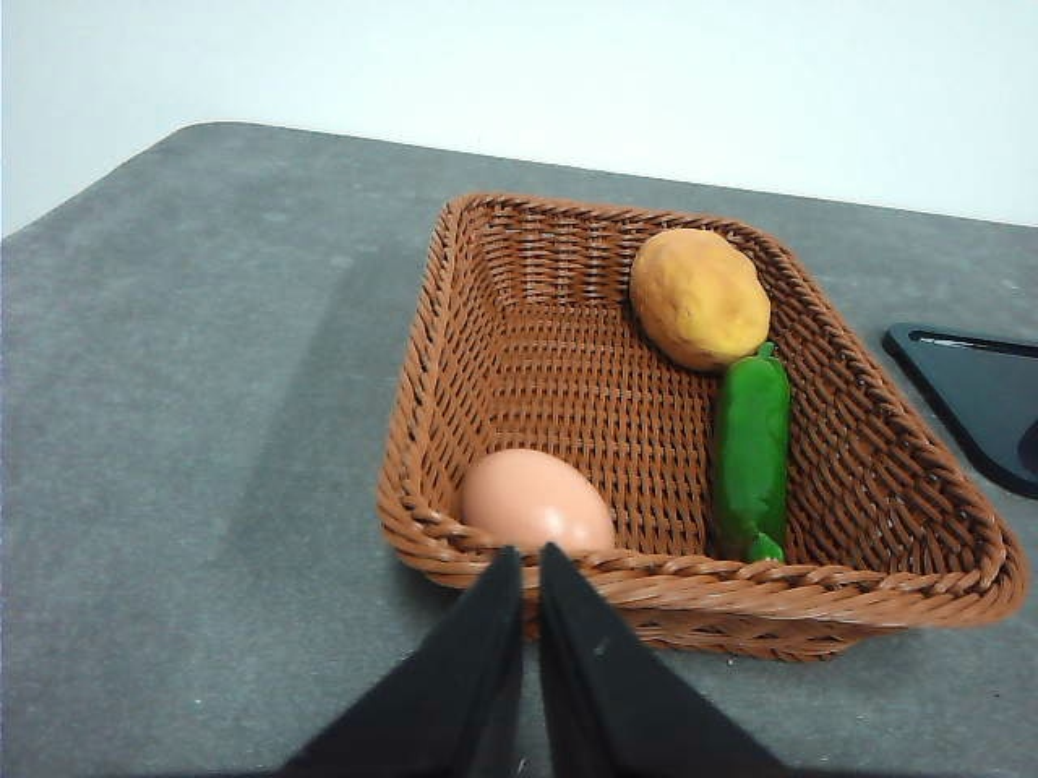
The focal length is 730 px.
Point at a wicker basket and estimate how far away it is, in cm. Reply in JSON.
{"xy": [527, 352], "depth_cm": 38.6}
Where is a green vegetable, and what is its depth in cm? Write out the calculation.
Location: (751, 433)
Edge pixels: (716, 450), (785, 452)
Apparent size = √((785 - 716)² + (452 - 450)²) = 69 px
Real size ≈ 2.7 cm
Distance = focal length × real size / apparent size = 730 × 2.7 / 69 = 28.6 cm
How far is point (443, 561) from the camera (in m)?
0.193
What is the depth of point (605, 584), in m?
0.196
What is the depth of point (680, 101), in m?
0.659
